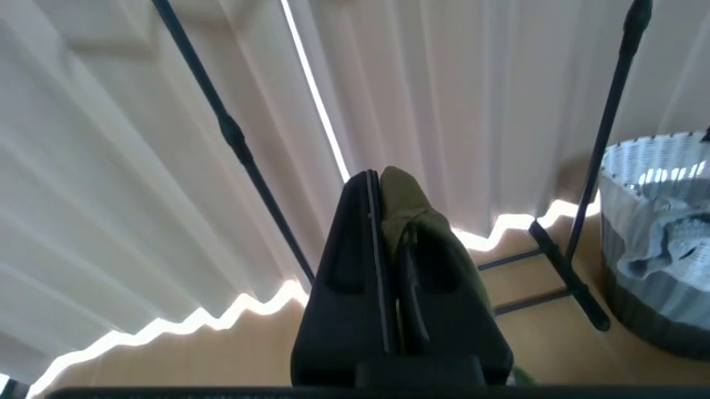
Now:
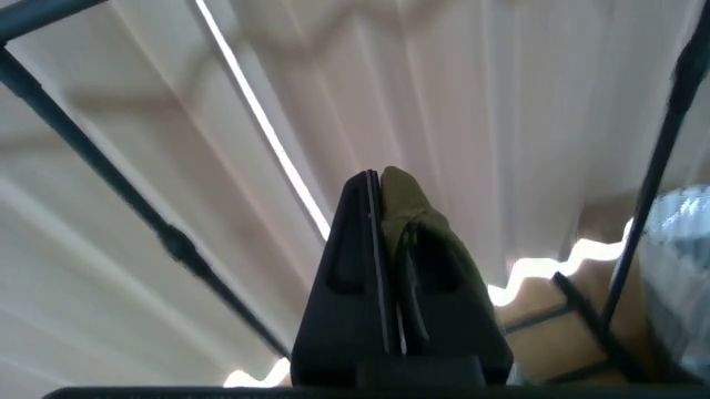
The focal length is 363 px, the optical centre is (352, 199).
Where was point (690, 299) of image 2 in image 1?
[629, 220]
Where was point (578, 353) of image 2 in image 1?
[544, 286]
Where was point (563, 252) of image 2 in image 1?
[540, 208]
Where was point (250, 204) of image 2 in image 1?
[276, 129]
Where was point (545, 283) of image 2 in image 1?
[523, 232]
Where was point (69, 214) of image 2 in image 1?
[132, 117]
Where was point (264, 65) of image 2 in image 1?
out of view
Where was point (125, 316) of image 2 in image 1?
[158, 226]
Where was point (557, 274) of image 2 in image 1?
[533, 224]
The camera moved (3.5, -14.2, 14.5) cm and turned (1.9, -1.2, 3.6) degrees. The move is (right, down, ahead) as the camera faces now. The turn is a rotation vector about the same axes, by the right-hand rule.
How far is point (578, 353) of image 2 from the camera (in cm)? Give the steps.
In image 1: (544, 286)
Lens distortion: small
Corrected for the turn = (544, 286) rotated by (-1.9, 1.2, -3.6) degrees = (561, 287)
Shift in y = 287 - 353 = -66 px
Pixels from centre = 287 - 199 = 88 px
Depth = (focal length · move down - pixels from centre · move ahead) / shift = (363 · (-14.2) - 88 · 14.5) / (-66) = (-5154.6 - 1276) / (-66) = -6430.6 / (-66) = 97.4 cm
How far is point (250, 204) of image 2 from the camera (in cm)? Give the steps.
In image 1: (276, 129)
Lens distortion: small
Corrected for the turn = (276, 129) rotated by (-1.9, 1.2, -3.6) degrees = (280, 146)
Shift in y = 146 - 204 = -58 px
Pixels from centre = 146 - 199 = -53 px
Depth = (focal length · move down - pixels from centre · move ahead) / shift = (363 · (-14.2) - (-53) · 14.5) / (-58) = (-5154.6 - (-768.5)) / (-58) = -4386.1 / (-58) = 75.6 cm
